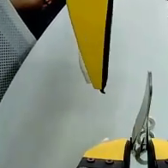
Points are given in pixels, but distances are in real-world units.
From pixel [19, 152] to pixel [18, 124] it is 1.4 in.
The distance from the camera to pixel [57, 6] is 31.0 in.
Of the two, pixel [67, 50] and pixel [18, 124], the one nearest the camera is pixel [18, 124].
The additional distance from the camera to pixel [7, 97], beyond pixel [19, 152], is 1.9 in.
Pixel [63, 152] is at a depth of 7.2 in.
